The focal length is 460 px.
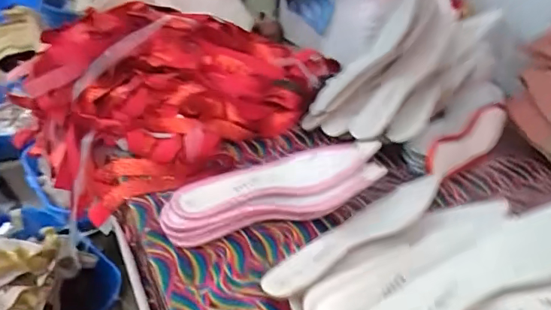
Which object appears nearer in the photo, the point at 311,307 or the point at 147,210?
the point at 311,307

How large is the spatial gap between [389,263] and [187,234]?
0.700 ft

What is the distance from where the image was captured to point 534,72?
2.456 feet

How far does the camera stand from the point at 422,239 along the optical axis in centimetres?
48.0

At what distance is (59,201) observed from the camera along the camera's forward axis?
1.451m

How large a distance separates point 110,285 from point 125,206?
2.140 feet

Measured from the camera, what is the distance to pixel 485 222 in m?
0.478

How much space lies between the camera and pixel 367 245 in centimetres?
48.5

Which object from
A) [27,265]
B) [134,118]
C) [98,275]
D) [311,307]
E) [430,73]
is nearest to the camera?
[311,307]

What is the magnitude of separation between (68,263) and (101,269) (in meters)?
0.090

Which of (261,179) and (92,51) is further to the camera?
(92,51)

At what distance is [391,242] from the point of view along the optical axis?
19.07 inches

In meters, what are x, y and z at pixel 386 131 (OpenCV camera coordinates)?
(0.158, -0.033, 0.666)

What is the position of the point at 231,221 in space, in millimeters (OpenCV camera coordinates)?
(-50, 74, 521)

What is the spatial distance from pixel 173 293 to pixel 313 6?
2.688 ft

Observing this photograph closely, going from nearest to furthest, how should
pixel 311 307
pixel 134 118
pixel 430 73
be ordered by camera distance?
pixel 311 307 < pixel 134 118 < pixel 430 73

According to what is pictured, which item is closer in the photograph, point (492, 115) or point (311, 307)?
point (311, 307)

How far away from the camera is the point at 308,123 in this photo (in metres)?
0.755

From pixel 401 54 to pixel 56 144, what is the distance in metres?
0.580

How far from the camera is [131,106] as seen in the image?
68.5 centimetres

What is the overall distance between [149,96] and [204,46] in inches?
5.39

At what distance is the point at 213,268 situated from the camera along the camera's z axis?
478mm

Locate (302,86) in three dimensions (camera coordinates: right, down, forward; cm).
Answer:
(4.8, -12.0, 81.7)
